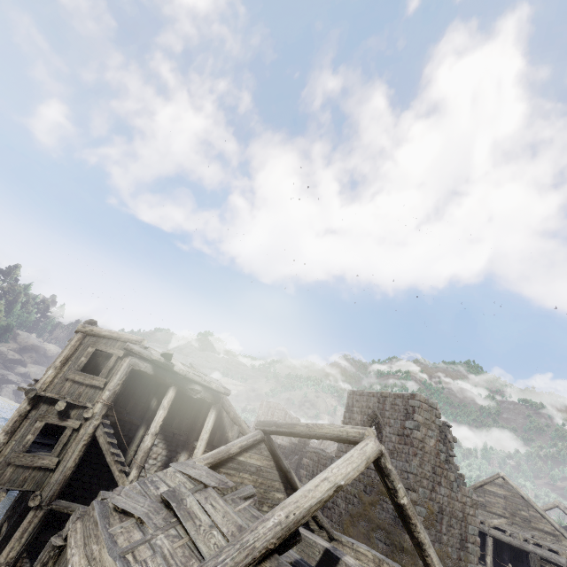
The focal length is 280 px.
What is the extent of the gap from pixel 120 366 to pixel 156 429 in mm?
3031

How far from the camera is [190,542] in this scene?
4898 millimetres

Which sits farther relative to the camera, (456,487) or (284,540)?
(456,487)

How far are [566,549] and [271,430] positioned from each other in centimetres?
2347

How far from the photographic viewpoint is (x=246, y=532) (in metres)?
4.45

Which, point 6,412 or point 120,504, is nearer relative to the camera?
point 120,504

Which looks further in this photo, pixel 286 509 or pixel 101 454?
pixel 101 454

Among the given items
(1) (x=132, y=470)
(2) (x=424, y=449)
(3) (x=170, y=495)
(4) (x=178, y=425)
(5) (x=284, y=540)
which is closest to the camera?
(5) (x=284, y=540)

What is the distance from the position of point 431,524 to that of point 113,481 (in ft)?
50.7

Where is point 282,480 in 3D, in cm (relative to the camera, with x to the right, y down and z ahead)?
(-5, 713, 1025)

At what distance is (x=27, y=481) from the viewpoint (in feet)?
31.2

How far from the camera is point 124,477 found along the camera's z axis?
1089 centimetres

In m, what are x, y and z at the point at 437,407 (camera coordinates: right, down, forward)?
(9.21, 7.40, 16.98)

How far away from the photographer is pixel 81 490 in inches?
460

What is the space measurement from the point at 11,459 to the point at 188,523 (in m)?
8.47

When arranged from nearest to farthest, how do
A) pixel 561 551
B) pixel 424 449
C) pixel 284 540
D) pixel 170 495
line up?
pixel 284 540
pixel 170 495
pixel 424 449
pixel 561 551

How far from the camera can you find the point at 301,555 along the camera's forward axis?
8820mm

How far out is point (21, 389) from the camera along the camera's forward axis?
10.0m

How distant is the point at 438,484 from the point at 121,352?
17502 mm

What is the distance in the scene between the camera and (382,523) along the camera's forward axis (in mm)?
14586

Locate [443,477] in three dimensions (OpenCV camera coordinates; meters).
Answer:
(8.86, 10.73, 15.71)

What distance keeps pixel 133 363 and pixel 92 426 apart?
253cm

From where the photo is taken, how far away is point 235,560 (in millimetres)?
4047
